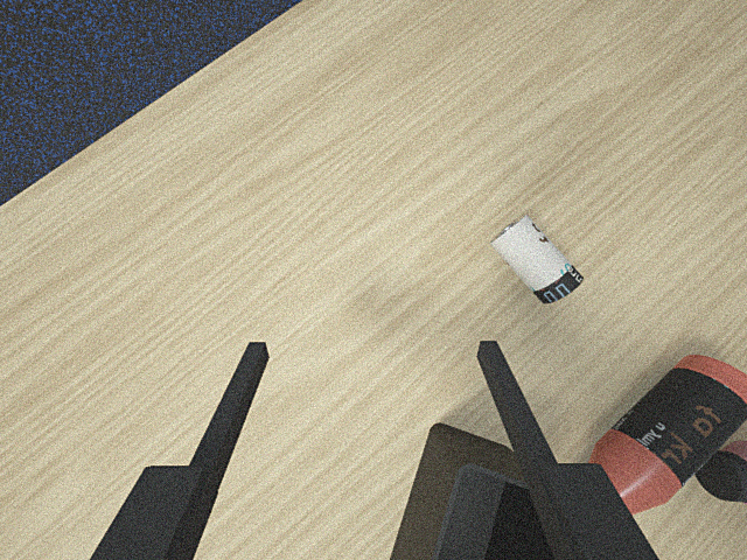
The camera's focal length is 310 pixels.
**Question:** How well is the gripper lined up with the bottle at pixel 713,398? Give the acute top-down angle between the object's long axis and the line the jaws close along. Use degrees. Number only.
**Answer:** 39

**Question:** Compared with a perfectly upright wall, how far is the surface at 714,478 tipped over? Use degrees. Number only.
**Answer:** 0

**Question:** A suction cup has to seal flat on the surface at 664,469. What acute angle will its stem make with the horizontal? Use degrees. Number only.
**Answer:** 78

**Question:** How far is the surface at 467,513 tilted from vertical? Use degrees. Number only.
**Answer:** 90

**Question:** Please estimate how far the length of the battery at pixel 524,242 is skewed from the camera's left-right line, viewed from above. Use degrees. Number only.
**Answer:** 50

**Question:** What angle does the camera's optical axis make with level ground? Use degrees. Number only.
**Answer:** 82

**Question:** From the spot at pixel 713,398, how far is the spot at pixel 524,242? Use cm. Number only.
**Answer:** 15.5

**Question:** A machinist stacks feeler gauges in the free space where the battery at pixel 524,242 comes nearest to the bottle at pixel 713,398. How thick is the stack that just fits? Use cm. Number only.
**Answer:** 9.5

